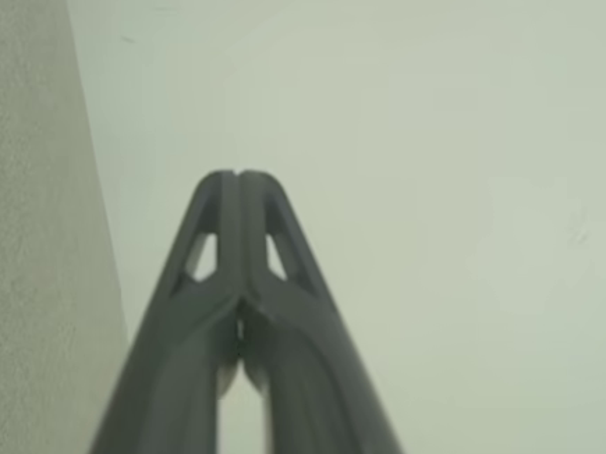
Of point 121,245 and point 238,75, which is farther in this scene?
point 121,245

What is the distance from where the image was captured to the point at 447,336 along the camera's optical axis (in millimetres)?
899

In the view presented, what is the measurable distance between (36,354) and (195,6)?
1.135 feet

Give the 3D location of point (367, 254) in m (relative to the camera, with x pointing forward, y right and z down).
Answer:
(0.799, 0.069, 0.029)

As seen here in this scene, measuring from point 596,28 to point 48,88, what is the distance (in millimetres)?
495

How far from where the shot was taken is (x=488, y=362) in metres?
0.933

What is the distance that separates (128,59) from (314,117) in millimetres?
190

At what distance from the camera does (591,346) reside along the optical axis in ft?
3.015

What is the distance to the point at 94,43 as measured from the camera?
597 millimetres

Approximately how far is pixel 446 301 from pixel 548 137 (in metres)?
0.245

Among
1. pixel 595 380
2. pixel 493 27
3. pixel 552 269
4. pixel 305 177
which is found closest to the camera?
pixel 493 27

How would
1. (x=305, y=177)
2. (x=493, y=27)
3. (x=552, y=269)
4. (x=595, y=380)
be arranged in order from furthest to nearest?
1. (x=595, y=380)
2. (x=552, y=269)
3. (x=305, y=177)
4. (x=493, y=27)

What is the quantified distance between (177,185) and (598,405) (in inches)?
25.78

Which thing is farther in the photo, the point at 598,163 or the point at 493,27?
the point at 598,163

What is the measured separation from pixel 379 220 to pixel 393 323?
0.169 metres

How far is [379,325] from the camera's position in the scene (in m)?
0.879

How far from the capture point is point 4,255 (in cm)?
30.8

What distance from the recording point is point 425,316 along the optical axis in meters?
0.873

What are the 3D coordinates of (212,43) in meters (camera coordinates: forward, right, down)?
(0.607, -0.083, -0.168)

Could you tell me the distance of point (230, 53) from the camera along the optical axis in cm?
61.6

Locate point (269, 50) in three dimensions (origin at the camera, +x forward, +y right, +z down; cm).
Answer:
(61.8, -3.1, -16.3)

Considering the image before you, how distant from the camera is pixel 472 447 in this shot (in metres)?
1.053

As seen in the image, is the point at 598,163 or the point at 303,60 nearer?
the point at 303,60
